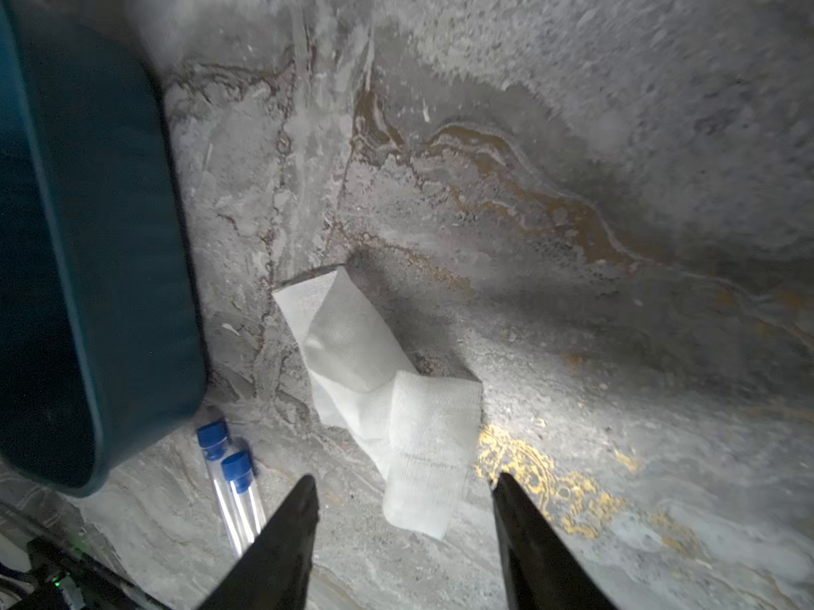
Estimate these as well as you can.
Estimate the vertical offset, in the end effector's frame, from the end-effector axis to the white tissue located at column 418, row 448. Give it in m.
0.028 m down.
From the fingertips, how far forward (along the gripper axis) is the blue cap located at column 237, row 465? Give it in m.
0.083 m.
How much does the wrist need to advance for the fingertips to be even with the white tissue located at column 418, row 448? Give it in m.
0.040 m.
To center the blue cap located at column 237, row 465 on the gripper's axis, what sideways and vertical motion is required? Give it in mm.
106 mm left, then 91 mm down.
